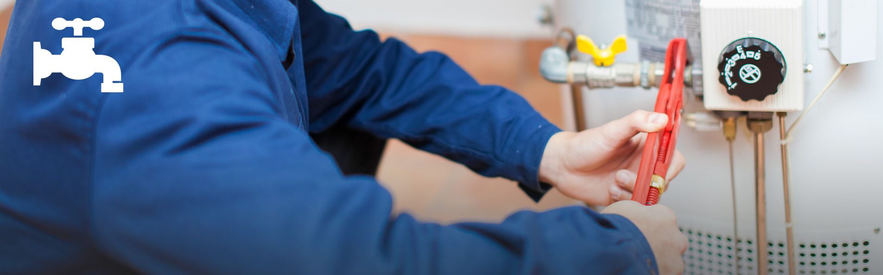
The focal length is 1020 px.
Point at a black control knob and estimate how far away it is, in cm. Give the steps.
Position in the image: (752, 68)
Opposite edges: (718, 64), (784, 73)
Size in the image = sqrt((784 - 718)^2 + (73 - 64)^2) = 67 px
True size ≈ 6.6 cm
Depth = focal length * true size / size in the image = 1020 * 6.6 / 67 = 100.5 cm
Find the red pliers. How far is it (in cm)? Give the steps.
Position in the image: (667, 135)
Opposite edges: (645, 204), (682, 38)
Size in the image = sqrt((682 - 645)^2 + (204 - 38)^2) = 170 px
True size ≈ 17.4 cm
Depth = focal length * true size / size in the image = 1020 * 17.4 / 170 = 104.4 cm
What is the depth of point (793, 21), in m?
1.003
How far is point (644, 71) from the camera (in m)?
1.150
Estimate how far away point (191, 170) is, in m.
0.797
